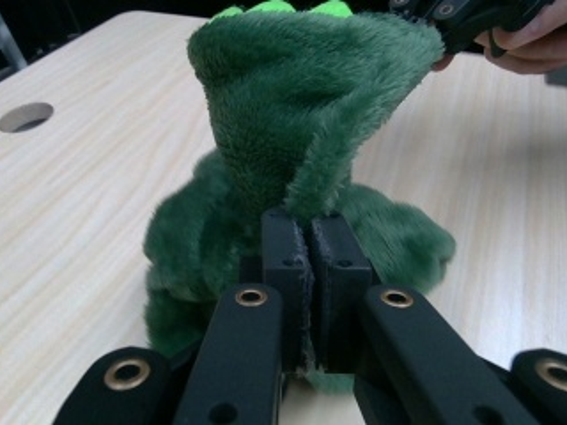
Kindly provide the distance between the point at (x=121, y=243) and the point at (x=233, y=208). I need it in cm. Roughly is fine.
12 centimetres

What's the distance to the point at (x=233, y=208) from the camera position, in cm? Roughly is fine.
15 centimetres

Estimate the camera's range to the point at (x=140, y=154). I need it in cm. Roughly is fine.
30 centimetres

Report the depth value at the point at (x=215, y=68). I need it in cm. Roughly is fine.
10 centimetres

